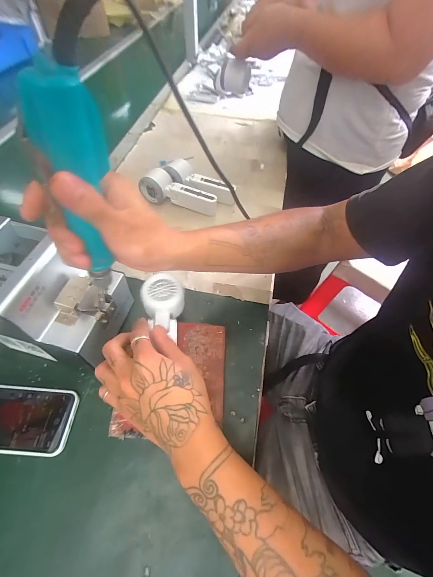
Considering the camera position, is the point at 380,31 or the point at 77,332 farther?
the point at 380,31

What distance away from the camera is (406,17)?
0.40m

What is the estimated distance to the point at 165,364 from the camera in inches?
10.51

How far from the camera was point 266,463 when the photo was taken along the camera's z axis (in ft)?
1.46

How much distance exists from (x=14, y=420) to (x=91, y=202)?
0.31 meters

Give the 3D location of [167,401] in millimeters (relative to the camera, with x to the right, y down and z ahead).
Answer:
(-47, 108, 252)

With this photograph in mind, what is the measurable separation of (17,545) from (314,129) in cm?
80.5

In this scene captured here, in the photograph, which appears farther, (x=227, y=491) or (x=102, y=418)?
(x=102, y=418)

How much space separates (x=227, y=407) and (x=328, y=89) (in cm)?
59.5

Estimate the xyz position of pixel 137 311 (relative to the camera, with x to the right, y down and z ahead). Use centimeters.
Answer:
(-13.0, 3.7, 43.3)

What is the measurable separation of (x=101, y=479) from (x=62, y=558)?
7.1 centimetres

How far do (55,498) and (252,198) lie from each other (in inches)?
23.57

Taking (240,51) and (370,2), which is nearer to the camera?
(370,2)

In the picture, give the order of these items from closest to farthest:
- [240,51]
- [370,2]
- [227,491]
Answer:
1. [227,491]
2. [370,2]
3. [240,51]

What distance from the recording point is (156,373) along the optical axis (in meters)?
0.26

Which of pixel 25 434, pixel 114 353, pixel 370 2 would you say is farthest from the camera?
pixel 370 2

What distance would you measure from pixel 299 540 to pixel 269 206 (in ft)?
1.77

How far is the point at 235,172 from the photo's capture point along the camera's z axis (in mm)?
633

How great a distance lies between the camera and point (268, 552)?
0.684 feet

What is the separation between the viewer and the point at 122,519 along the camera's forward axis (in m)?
0.29

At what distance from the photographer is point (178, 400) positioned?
25.4 centimetres

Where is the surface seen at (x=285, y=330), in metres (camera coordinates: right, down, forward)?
(0.150, 0.090, 0.577)

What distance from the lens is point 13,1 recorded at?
3.531ft
